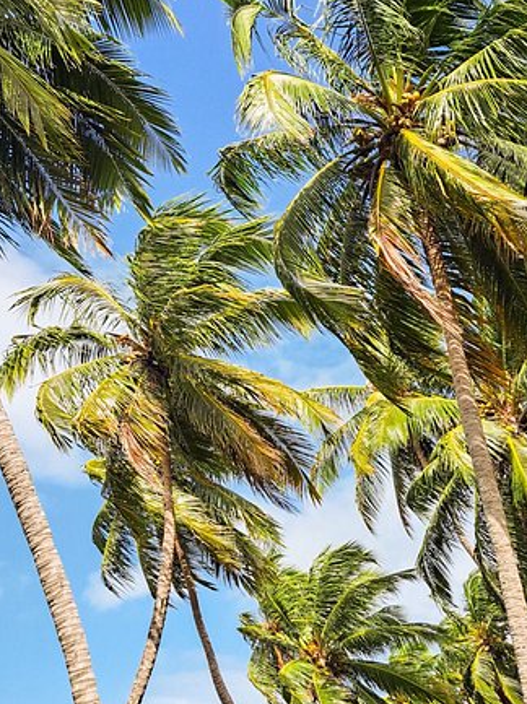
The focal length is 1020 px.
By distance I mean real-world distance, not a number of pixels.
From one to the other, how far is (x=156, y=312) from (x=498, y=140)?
23.4 feet

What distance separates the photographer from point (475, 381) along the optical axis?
15.0 m

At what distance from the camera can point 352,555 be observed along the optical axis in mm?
29666

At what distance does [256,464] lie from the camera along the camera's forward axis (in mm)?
17766

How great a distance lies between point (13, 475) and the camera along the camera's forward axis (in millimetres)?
10779

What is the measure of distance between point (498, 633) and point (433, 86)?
72.1 feet

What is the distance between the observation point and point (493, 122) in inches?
517

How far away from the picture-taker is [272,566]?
24.7 m

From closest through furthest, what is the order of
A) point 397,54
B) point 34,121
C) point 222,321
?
point 34,121
point 397,54
point 222,321

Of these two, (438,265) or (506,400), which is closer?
(438,265)

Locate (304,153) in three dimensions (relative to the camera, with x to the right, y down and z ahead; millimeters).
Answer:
(556, -2685, 13736)

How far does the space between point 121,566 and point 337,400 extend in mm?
7223

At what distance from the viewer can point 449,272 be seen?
14.2 meters

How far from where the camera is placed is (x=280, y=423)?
1895 centimetres

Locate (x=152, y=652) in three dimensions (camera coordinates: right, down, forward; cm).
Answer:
(-185, 498, 1702)

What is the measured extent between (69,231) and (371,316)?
4.36 m

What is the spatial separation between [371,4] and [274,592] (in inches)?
696

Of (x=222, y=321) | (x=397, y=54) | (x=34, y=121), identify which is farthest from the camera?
(x=222, y=321)

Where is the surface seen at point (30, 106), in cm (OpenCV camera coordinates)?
(-234, -247, 1016)

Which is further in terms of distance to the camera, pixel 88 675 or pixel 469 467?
pixel 469 467

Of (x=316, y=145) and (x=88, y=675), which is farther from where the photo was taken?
(x=316, y=145)

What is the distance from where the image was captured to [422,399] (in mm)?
17882

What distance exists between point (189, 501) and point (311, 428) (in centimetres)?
406
